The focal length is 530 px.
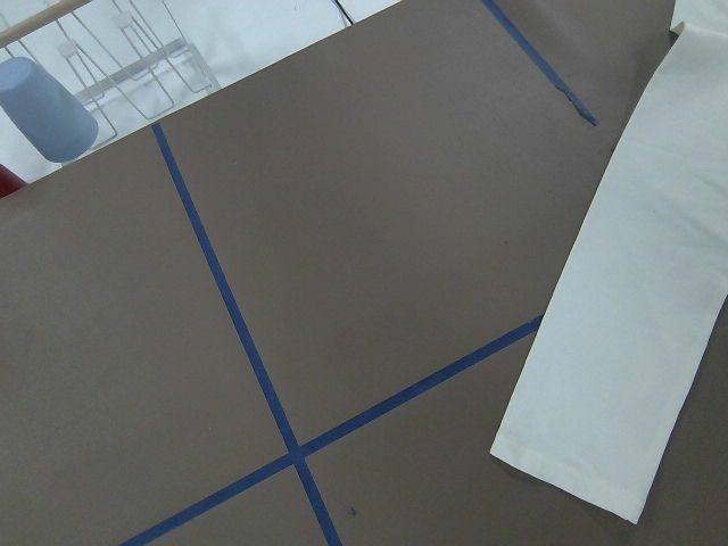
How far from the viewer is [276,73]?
0.605m

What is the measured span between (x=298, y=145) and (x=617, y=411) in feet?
1.305

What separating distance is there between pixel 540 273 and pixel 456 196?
0.364ft

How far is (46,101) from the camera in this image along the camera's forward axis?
23.71 inches

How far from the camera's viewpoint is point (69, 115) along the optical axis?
0.630 m

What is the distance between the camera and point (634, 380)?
1.451ft

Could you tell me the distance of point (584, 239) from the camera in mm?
491

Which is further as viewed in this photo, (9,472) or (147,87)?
(147,87)

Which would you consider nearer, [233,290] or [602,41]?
[233,290]

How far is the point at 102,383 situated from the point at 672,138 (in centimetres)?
59.7

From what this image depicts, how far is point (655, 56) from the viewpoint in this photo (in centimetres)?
55.3

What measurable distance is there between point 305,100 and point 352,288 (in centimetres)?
22.9

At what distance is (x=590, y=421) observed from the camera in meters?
0.435

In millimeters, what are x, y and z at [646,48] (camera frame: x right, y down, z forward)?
(298, -241, 557)

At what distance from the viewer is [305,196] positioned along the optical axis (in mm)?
544

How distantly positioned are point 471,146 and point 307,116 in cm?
18.0

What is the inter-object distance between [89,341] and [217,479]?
0.190 meters

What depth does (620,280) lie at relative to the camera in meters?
0.473

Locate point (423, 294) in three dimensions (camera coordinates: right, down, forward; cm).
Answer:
(5.5, 1.7, 49.2)

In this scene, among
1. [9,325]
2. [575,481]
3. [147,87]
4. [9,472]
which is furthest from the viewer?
[147,87]

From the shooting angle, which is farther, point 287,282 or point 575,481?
point 287,282

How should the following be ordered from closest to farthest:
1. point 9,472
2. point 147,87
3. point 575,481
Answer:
1. point 575,481
2. point 9,472
3. point 147,87

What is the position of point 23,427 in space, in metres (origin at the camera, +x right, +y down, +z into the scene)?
(-0.319, 0.142, 0.493)
